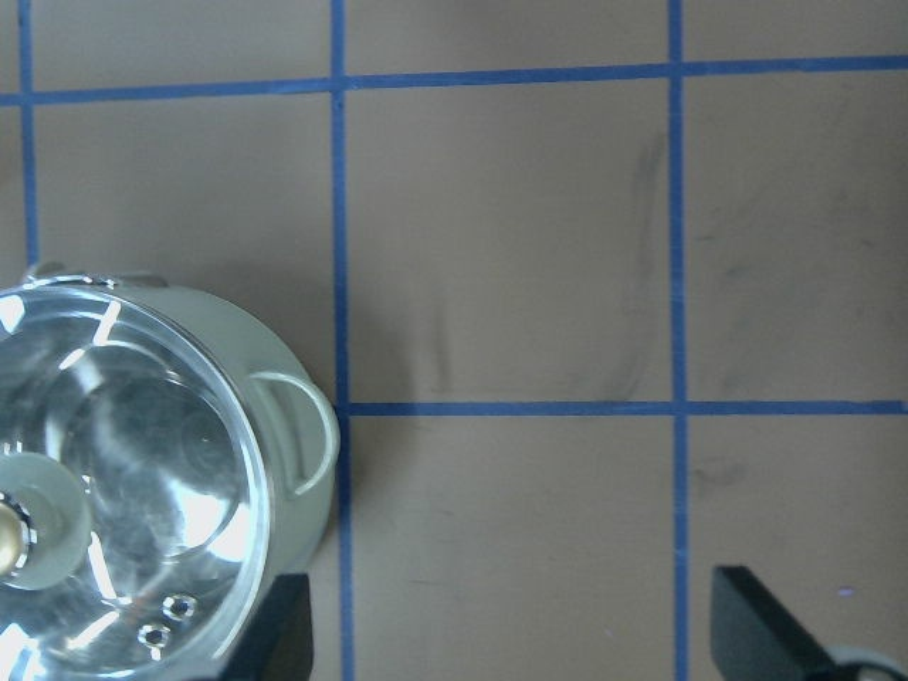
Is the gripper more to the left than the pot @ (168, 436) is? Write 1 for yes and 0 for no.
0
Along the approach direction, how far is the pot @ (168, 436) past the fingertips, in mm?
297
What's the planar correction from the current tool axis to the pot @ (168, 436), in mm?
215 left / 36 down
